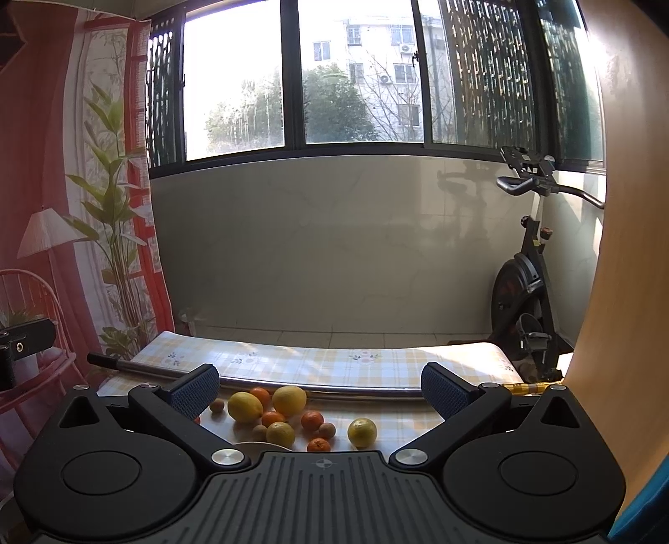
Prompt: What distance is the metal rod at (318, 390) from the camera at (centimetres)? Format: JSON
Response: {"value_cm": 56.8}

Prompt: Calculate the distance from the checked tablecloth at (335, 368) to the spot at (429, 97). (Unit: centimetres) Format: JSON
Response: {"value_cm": 152.8}

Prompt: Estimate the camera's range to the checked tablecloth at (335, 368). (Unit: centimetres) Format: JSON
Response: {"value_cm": 67.8}

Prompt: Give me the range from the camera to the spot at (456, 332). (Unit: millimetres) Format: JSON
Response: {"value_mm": 1698}

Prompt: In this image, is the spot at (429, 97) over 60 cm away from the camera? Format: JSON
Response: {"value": true}

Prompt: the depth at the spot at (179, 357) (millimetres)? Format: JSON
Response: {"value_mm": 724}

